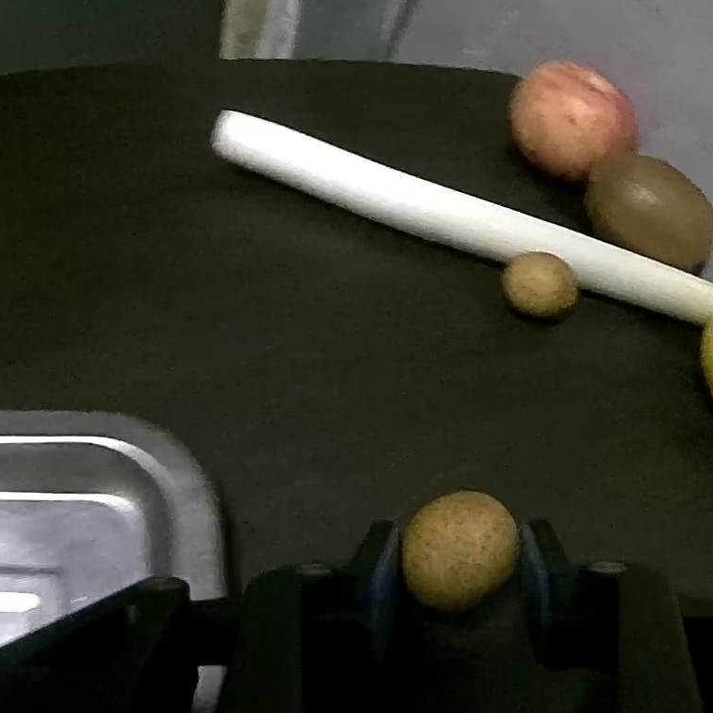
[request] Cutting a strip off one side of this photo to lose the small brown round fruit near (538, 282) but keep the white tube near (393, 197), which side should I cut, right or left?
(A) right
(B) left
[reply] A
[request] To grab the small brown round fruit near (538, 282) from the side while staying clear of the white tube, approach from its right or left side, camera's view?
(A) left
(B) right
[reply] B
